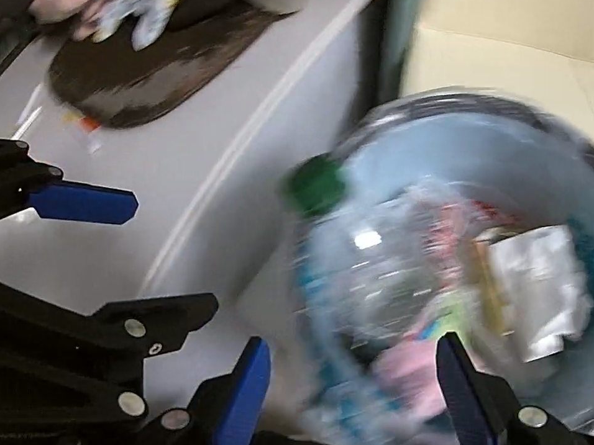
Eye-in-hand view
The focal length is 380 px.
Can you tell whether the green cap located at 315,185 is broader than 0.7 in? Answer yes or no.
yes
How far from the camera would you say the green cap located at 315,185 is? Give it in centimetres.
18.7 cm
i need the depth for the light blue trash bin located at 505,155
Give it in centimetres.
28.8 cm
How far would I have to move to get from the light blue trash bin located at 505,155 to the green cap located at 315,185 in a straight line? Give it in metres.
0.182 m
